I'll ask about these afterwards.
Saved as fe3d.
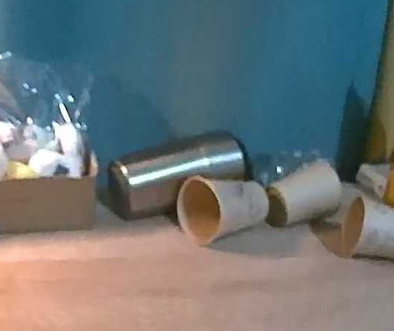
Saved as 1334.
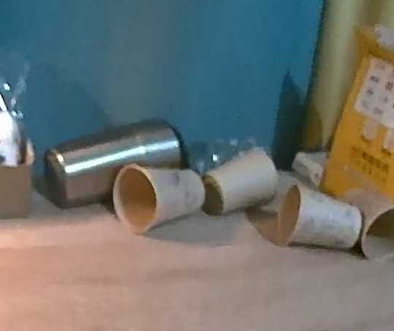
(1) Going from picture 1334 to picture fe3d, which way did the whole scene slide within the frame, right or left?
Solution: right
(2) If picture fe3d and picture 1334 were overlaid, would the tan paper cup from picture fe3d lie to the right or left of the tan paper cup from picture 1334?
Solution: right
